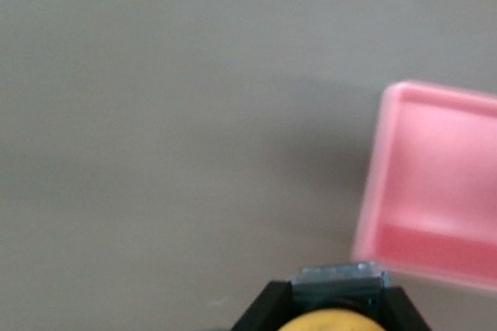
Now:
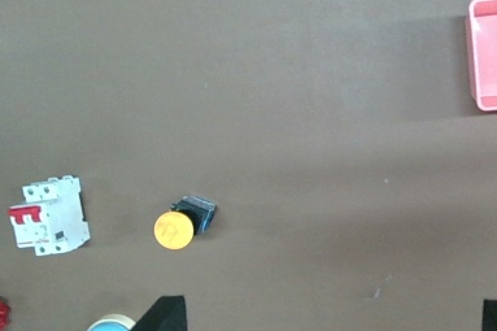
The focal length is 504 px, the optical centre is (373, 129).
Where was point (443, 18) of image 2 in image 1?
[364, 89]
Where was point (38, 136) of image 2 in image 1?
out of view
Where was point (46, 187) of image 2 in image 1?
out of view
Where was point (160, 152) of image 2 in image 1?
out of view
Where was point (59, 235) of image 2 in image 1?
out of view
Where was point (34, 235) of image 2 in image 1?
out of view
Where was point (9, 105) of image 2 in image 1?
out of view
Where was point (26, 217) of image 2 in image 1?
out of view
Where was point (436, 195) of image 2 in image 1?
out of view
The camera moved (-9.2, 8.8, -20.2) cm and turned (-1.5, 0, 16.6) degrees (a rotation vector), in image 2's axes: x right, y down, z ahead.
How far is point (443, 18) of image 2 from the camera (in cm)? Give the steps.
In image 1: (364, 89)
Lens distortion: small
Corrected for the turn = (364, 89) rotated by (1.5, 0, -16.6) degrees = (351, 80)
Parallax in x = 351 - 443 = -92 px
Pixels from centre = 351 - 373 = -22 px
Depth = (focal length * move right - pixels from centre * move ahead) / parallax = (504 * (-9.2) - (-22) * (-20.2)) / (-92) = (-4636.8 - 444.4) / (-92) = -5081.2 / (-92) = 55.2 cm
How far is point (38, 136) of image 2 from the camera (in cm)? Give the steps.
In image 1: out of view, so can't triangulate
Depth by eye ≈ 57.1 cm
